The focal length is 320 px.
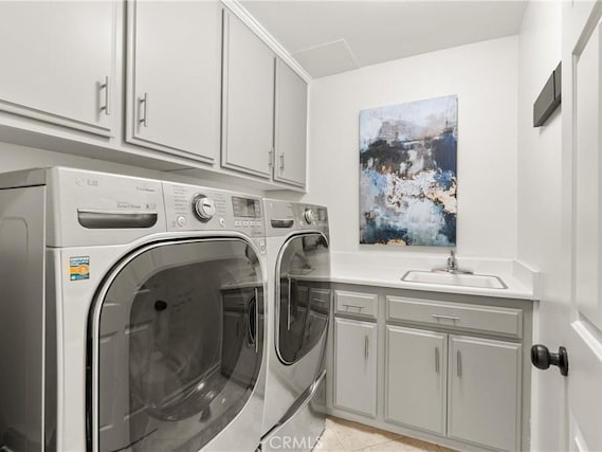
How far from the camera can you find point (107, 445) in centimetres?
65

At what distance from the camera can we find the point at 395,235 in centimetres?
226

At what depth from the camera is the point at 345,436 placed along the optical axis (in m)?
1.82

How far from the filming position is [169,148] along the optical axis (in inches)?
53.4

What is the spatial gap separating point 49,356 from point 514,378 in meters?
1.84

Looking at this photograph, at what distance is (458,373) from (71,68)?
2084mm

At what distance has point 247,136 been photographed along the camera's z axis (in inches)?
71.7

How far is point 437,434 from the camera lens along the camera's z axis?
169cm

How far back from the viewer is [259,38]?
6.32 ft

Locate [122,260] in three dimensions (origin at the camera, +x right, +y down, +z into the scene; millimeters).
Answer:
(-379, 74, 676)

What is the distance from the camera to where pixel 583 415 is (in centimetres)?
61

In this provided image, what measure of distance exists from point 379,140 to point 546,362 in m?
1.81

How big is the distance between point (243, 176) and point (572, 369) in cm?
158

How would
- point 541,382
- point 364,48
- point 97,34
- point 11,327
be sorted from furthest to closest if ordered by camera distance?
point 364,48 > point 541,382 > point 97,34 > point 11,327

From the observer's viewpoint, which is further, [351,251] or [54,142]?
[351,251]

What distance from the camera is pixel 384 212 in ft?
7.51

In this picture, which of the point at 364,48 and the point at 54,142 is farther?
the point at 364,48

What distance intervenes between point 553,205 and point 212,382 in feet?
4.56

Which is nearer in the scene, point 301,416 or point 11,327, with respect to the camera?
point 11,327

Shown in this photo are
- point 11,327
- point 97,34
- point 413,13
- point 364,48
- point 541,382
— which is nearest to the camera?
point 11,327

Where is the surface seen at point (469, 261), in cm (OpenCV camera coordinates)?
(111, 24, 209)

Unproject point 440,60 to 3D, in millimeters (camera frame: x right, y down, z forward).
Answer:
(957, -1130, 2178)

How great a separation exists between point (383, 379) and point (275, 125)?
1.69m
